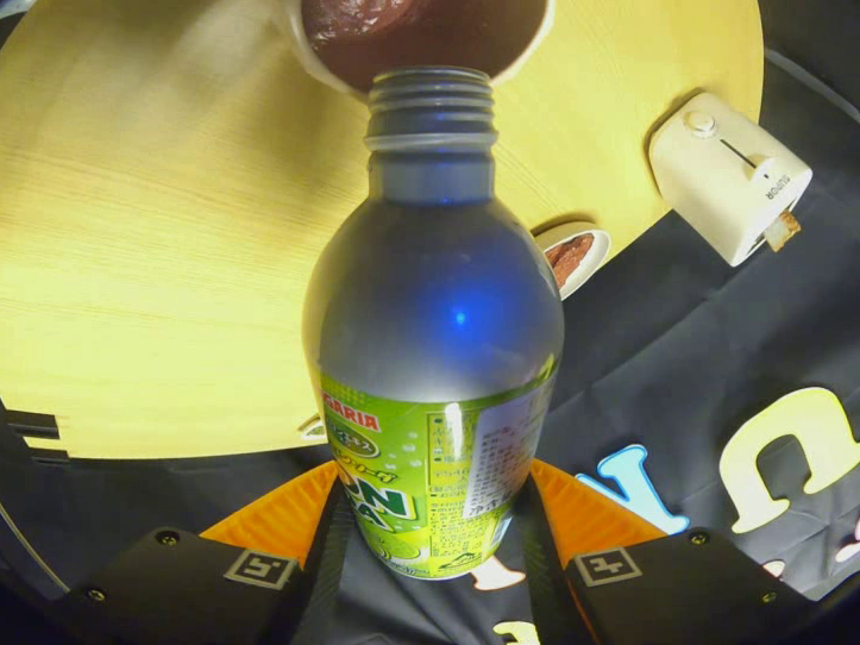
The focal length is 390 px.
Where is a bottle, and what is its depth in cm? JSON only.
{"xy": [432, 308], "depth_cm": 7.0}
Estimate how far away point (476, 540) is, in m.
0.11
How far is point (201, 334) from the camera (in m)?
0.31
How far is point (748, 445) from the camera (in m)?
0.50
